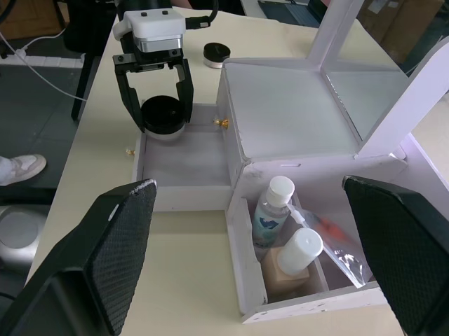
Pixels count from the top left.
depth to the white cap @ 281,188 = 10 in
